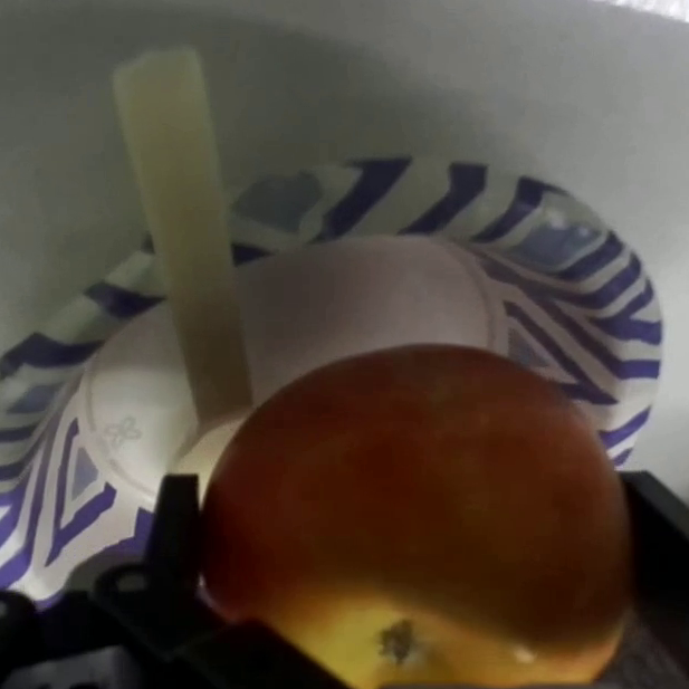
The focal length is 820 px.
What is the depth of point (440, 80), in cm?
14.9
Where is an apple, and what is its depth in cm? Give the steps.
Position in the image: (419, 520)
Opposite edges: (205, 529), (626, 507)
Size in pixels = √((626 - 205)² + (529 - 507)²) = 422 px
Physical size ≈ 7.1 cm
Depth = focal length · physical size / size in pixels = 820 · 7.1 / 422 = 13.8 cm
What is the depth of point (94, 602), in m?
0.11
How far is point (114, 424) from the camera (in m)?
0.20
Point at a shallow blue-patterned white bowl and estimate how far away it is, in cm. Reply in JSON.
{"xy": [423, 297], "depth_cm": 18.4}
